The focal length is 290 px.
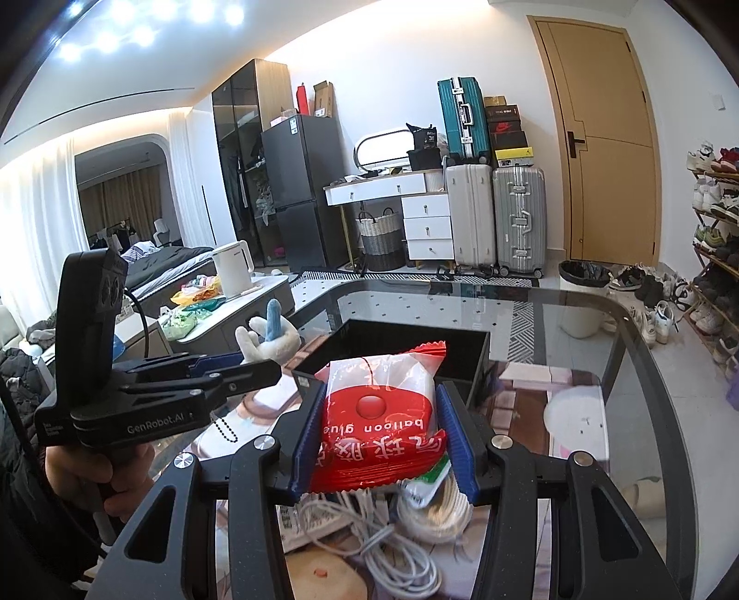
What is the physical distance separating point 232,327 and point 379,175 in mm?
1572

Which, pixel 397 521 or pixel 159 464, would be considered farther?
pixel 159 464

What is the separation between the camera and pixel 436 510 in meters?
0.17

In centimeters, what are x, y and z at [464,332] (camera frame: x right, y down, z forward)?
(8.7, 1.3, 29.6)

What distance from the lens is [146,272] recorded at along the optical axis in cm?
148.6

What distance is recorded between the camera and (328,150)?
7.107ft

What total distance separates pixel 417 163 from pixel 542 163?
0.99 meters

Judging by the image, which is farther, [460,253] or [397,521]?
[460,253]

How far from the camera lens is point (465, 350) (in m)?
0.30

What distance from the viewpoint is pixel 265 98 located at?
193.8cm

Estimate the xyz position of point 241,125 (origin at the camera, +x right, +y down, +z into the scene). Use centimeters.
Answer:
(-147.2, -201.9, 214.6)

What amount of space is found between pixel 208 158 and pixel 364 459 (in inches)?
145.70

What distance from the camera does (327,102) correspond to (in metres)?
2.05

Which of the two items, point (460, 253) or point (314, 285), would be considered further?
point (314, 285)

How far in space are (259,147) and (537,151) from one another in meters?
2.50

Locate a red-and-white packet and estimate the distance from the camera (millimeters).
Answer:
(381, 411), 102 millimeters

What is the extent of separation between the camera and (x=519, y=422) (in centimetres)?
25.8

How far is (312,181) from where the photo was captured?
2100 mm
